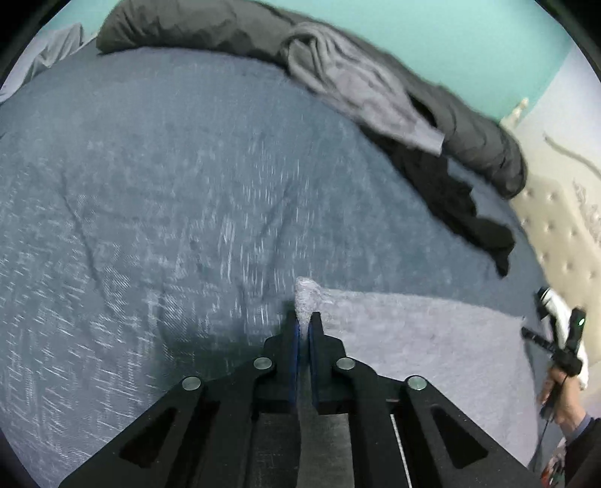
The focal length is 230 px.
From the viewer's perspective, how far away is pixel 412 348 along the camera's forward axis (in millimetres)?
162

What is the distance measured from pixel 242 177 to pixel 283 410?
0.620 feet

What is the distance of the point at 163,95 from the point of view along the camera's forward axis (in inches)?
8.91

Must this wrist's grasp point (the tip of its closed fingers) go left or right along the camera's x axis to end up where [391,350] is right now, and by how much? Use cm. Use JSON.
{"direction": "right", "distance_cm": 6.9}

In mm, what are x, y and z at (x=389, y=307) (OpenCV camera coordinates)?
(71, 43, 174)

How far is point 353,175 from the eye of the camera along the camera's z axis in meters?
0.288

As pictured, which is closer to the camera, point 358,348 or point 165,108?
point 358,348

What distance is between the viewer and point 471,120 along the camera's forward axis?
1.987 ft

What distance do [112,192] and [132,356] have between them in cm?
12.9

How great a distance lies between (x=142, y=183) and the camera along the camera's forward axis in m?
0.152

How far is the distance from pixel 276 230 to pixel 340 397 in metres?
0.140

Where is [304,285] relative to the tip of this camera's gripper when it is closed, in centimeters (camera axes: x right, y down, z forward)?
(0.3, -1.4, 2.7)

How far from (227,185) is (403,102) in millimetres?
565

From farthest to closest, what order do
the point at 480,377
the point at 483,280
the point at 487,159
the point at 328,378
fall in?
the point at 487,159
the point at 483,280
the point at 480,377
the point at 328,378

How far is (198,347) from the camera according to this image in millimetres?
115

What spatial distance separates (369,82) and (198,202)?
1.662 ft

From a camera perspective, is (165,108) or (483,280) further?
(483,280)

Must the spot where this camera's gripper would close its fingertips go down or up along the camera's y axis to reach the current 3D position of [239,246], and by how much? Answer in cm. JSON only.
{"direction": "up", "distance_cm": 4.1}

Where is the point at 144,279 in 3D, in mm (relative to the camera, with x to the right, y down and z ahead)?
(-98, 16, 120)

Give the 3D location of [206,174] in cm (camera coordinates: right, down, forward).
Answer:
(-8.4, -7.1, 18.4)

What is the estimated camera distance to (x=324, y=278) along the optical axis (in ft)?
0.585

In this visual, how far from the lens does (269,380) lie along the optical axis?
7.1 cm

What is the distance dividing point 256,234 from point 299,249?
1.40 inches

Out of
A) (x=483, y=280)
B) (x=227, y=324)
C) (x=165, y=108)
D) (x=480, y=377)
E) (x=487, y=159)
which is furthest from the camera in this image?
(x=487, y=159)

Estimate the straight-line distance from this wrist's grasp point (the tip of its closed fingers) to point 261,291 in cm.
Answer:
3.5

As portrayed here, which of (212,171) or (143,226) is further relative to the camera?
(212,171)

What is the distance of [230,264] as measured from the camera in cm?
15.1
